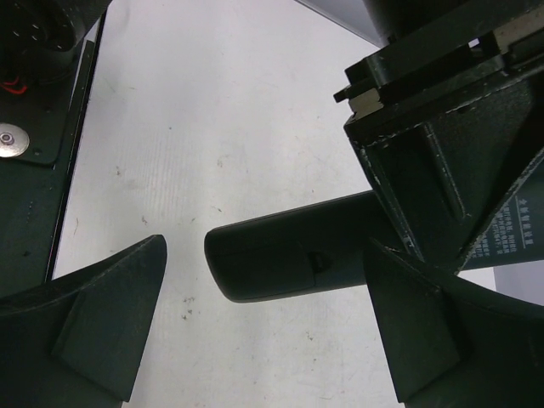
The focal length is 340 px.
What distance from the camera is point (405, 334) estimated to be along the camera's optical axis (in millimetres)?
104

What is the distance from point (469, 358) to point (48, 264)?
30.3 centimetres

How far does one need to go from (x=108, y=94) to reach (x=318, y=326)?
0.34 metres

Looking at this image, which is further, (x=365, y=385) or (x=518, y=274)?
(x=518, y=274)

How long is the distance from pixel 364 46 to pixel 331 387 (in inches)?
20.49

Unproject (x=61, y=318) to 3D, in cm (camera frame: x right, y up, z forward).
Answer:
(-4.7, -2.6, 7.4)

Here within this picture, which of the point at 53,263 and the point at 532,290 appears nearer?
the point at 53,263

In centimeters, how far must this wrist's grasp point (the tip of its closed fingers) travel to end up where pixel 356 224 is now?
4.4

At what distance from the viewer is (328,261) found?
16.2cm

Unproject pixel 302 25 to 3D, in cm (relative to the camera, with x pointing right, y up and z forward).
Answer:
(4.8, 26.4, 49.6)

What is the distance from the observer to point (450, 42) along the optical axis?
0.10m

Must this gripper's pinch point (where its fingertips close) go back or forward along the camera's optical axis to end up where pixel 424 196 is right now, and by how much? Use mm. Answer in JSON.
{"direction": "back", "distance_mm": 19}

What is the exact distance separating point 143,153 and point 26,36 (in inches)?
5.28

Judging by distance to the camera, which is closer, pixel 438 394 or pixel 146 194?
pixel 438 394

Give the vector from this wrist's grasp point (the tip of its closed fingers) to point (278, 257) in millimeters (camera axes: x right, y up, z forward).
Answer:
(7, -9, 18)

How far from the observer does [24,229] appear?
27.0cm

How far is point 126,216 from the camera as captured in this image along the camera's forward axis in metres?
0.31

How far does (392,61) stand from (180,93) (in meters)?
0.31

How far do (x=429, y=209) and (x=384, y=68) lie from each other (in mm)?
61

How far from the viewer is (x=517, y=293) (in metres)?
0.62

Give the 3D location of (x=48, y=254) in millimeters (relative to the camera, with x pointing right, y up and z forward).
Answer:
(-184, -43, 275)

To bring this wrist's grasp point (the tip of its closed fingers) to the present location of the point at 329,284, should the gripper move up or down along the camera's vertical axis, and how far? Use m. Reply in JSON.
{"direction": "down", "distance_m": 0.022}

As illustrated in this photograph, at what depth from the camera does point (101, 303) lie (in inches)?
3.62

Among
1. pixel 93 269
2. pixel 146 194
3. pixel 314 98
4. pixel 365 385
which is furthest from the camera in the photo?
pixel 314 98

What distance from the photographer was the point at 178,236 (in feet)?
1.09

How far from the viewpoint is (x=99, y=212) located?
0.989 feet

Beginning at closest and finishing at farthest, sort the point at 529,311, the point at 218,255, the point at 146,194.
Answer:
the point at 529,311 < the point at 218,255 < the point at 146,194
